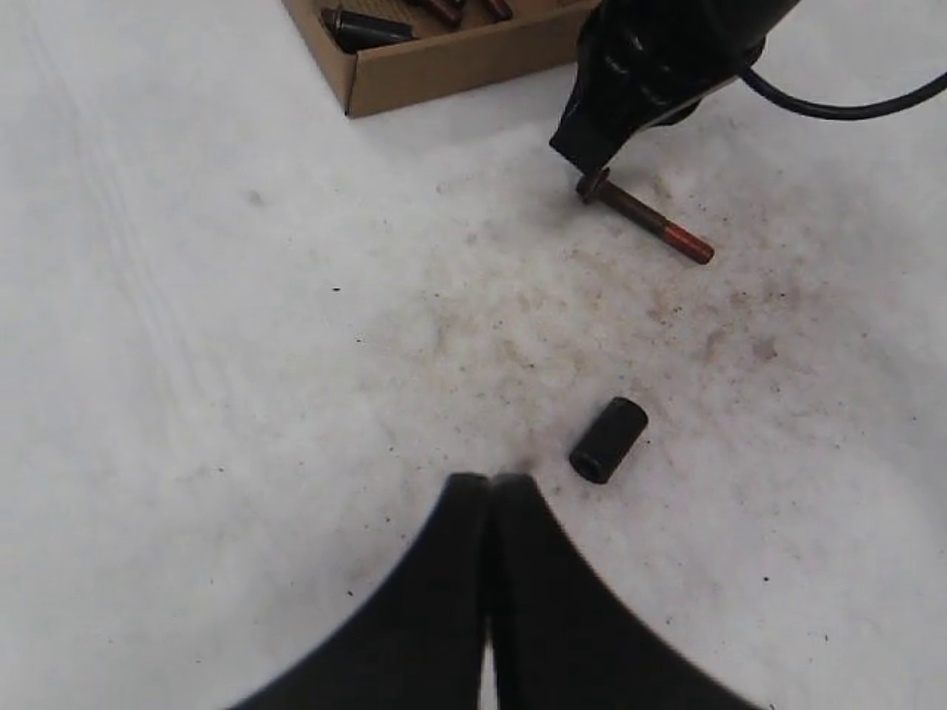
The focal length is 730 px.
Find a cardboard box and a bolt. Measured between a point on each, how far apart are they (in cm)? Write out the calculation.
Cardboard box: at (484, 52), depth ≈ 35.0 cm
Bolt: at (594, 188), depth ≈ 35.1 cm
Gap in the image plane ≈ 8.3 cm
Depth gap = 35.1 − 35.0 = 0.1 cm
Distance = √(gap in the image plane² + depth gap²) = √(8.3² + 0.1²) = 8.3 cm
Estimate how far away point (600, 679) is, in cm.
6.5
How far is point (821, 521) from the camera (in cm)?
31.6
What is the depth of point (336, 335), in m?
0.299
